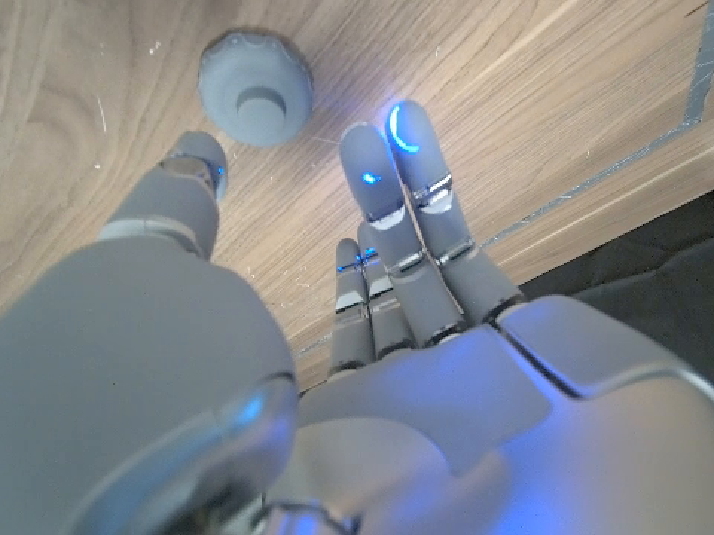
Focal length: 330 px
The camera sees the spot at x=546, y=281 at a depth of 617 millimetres.
The camera sees the spot at x=39, y=207 at a depth of 242 millimetres.
The camera sees the spot at x=30, y=237 at a depth of 264 millimetres.
The camera sees the spot at x=664, y=115 at a depth of 300 millimetres.
